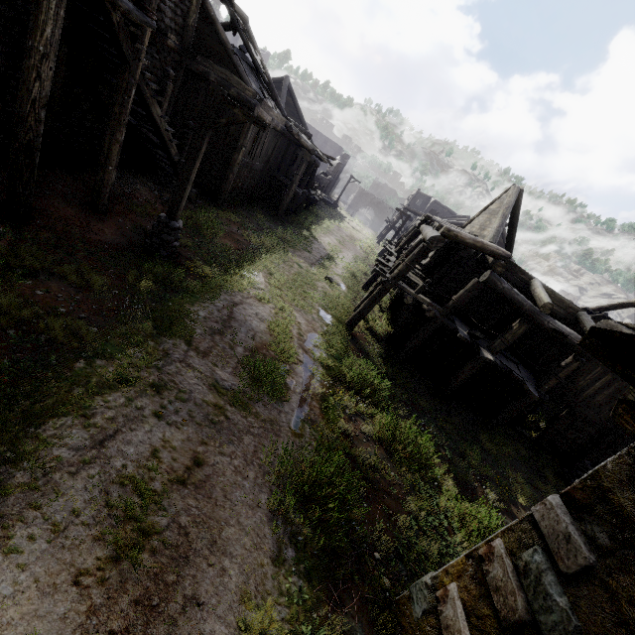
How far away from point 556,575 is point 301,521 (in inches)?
118

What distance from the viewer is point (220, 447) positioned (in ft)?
17.1

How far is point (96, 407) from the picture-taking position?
4.62 metres

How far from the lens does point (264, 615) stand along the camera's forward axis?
3730 mm

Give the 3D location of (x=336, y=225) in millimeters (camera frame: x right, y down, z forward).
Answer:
(1937, -9187, 31781)

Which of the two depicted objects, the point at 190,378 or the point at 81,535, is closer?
the point at 81,535

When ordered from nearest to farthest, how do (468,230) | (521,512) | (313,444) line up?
(313,444) < (521,512) < (468,230)

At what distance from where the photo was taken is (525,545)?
357 centimetres

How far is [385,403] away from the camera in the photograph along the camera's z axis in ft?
34.5

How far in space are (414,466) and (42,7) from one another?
11947 mm

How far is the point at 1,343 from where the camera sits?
4688 millimetres

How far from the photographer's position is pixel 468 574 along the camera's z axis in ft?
12.9

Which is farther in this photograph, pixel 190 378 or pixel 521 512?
pixel 521 512

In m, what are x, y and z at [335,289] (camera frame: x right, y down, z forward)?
(0.93, -1.44, 16.12)

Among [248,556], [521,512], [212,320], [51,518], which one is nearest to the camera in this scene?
[51,518]

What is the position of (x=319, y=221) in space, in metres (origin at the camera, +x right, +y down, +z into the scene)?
(0.22, -8.52, 28.27)

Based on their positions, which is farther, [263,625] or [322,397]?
[322,397]

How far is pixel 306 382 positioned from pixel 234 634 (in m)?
5.08

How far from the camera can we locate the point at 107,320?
6305mm

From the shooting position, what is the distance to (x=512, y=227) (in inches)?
690

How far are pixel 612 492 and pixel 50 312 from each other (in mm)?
8288

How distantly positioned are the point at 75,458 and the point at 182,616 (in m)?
2.19

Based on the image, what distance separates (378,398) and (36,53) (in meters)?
10.9
